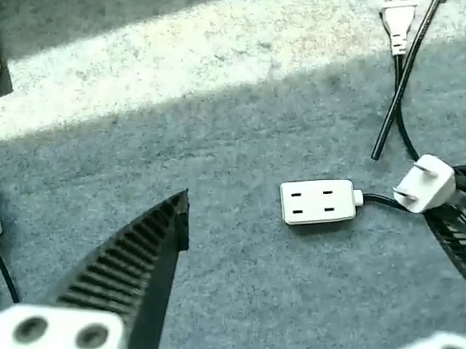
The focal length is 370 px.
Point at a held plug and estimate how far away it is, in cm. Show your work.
Position in the image: (422, 186)
Edge pixels: (407, 210), (446, 163)
Size in pixels = √((446 - 407)² + (210 - 163)²) = 61 px
True size ≈ 2.4 cm
Distance from the camera = focal length × true size / size in pixels = 370 × 2.4 / 61 = 14.6 cm
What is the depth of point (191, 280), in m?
0.287
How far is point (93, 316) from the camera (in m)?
0.075
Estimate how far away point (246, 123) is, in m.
0.284
